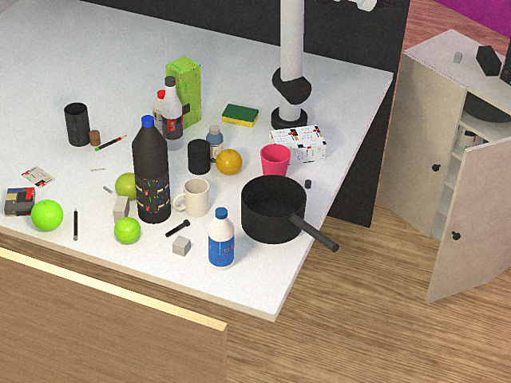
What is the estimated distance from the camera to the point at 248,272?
1947 millimetres

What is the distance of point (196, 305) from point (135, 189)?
2.732ft

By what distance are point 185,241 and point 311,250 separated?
3.708 ft

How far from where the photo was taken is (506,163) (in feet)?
8.20

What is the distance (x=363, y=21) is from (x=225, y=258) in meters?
1.07

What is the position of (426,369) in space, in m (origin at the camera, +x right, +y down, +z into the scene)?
(0.574, 0.598, 2.625)

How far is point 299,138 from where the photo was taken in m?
2.27

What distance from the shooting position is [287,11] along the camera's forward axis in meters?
2.12

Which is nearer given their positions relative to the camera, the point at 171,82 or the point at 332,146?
the point at 171,82

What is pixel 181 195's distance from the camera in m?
2.05

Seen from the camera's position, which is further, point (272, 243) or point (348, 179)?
point (348, 179)

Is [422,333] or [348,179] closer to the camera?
[422,333]

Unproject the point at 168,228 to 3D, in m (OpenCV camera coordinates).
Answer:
(-0.227, 0.097, 2.056)

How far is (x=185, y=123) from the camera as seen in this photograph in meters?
2.37

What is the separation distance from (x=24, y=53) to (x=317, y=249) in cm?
129.5

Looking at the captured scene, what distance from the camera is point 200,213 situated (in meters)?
2.08

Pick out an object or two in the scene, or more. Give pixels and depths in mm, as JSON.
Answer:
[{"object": "card", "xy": [38, 176], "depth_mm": 2195}, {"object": "cylinder", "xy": [199, 156], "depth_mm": 2179}]

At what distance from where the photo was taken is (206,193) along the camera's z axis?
2053 mm
